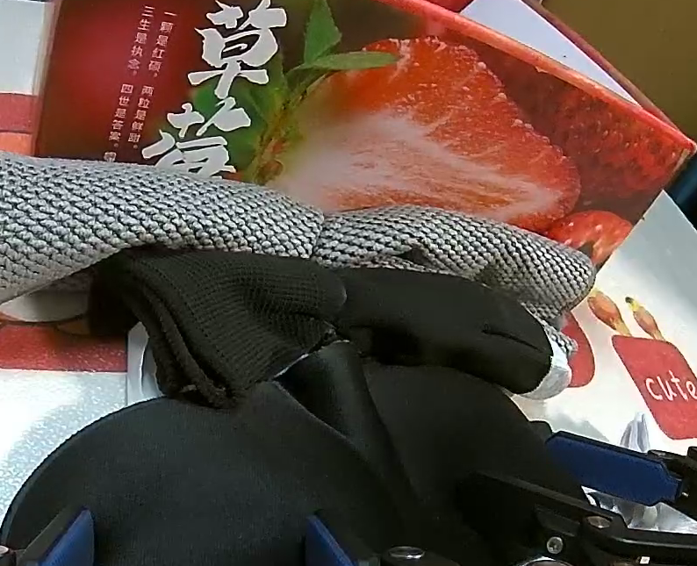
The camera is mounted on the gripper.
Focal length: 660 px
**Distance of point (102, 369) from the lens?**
204 mm

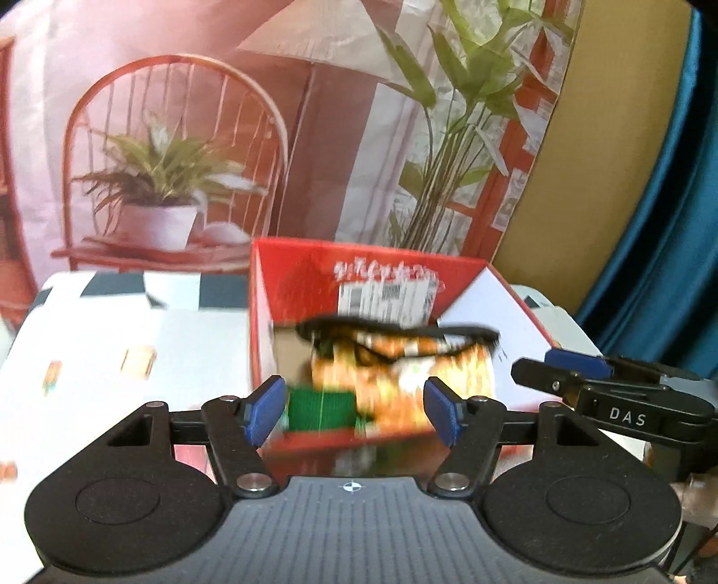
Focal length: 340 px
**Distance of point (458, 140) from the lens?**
541 mm

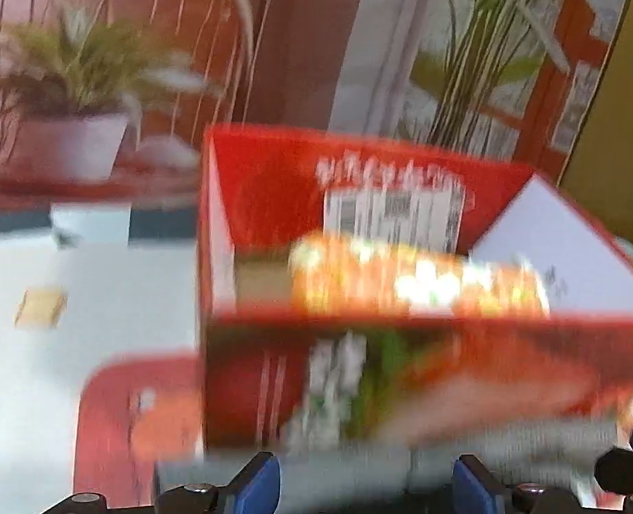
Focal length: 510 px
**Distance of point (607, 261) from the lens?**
349 mm

